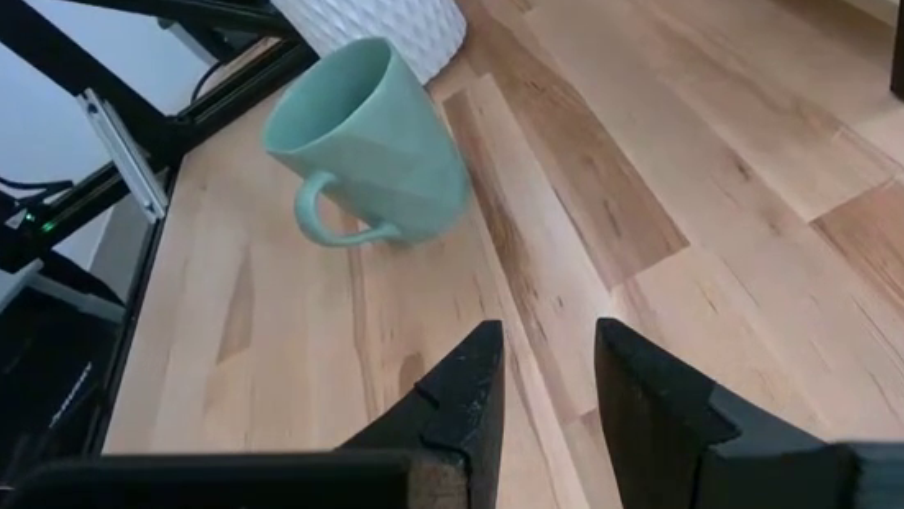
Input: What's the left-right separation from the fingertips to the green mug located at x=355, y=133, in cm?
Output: 8.4 centimeters left.
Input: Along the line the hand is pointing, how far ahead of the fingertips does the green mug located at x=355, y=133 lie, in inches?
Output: 6.8 inches ahead.
